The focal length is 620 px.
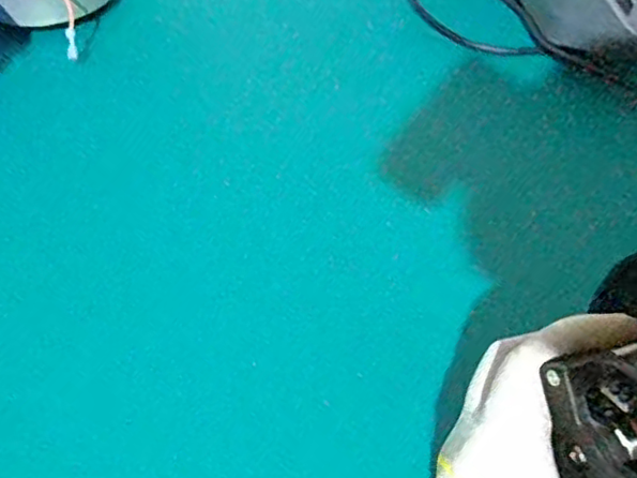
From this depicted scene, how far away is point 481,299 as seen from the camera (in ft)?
1.87

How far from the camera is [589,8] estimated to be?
49.9 cm

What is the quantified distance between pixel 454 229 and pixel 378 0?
0.713 ft

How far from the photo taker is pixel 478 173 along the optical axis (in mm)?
567

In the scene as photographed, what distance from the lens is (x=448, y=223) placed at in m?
0.58

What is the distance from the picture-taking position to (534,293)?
1.848 ft

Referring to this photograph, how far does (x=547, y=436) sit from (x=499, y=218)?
1.166 feet

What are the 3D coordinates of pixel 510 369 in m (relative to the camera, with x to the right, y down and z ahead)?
(0.072, 0.050, 0.238)

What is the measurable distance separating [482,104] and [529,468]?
389mm

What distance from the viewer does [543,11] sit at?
1.760 ft

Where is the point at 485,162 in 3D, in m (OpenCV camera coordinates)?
(0.142, -0.063, 0.563)

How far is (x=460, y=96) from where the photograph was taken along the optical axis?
1.832ft

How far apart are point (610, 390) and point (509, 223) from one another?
0.35 meters

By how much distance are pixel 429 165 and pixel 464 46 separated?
100 mm

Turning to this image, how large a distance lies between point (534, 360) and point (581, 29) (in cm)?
35.9

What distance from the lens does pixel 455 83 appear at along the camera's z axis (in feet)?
1.83

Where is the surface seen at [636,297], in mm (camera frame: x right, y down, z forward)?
(124, 25, 255)

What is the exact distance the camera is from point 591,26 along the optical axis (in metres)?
0.50
